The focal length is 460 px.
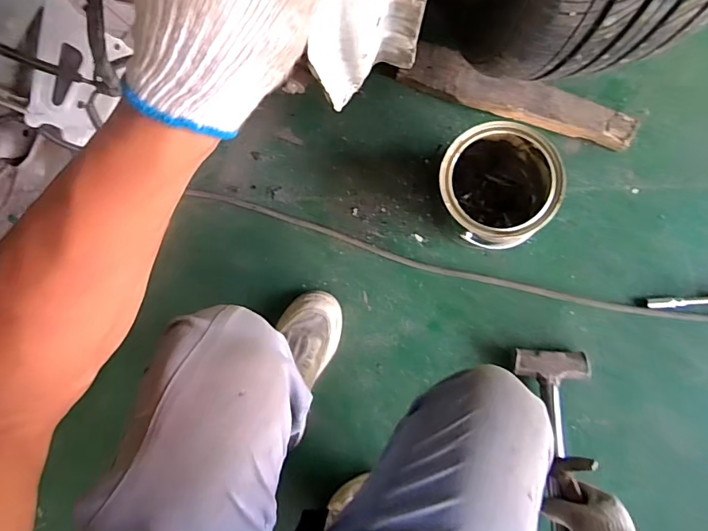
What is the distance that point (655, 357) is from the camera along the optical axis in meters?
0.748

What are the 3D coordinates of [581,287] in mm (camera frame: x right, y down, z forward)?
(360, 33, 746)

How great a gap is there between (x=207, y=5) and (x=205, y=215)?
68.8cm

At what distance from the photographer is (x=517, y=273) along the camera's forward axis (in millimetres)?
756

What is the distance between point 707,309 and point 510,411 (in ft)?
1.571

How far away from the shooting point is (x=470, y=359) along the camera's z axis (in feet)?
2.486

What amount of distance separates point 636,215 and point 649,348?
21.3 cm

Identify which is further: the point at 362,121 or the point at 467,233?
the point at 362,121

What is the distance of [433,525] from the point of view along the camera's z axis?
0.459 m

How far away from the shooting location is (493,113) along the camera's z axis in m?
0.769

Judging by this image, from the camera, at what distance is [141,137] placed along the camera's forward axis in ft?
0.605

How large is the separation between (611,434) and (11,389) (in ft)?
2.639

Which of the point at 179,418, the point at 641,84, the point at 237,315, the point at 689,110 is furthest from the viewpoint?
the point at 689,110

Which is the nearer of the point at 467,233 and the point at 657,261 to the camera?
the point at 467,233

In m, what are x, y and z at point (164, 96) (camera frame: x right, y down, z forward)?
(-0.076, -0.067, 0.175)

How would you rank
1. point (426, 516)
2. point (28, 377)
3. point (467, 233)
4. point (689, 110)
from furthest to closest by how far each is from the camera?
point (689, 110) → point (467, 233) → point (426, 516) → point (28, 377)

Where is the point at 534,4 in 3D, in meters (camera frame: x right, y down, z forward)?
(0.168, -0.246, 0.424)

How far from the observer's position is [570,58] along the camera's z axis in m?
0.485

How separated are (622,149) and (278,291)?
2.014 feet

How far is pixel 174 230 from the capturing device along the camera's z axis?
797 millimetres

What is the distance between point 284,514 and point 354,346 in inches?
11.49

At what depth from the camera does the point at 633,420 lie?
0.761m
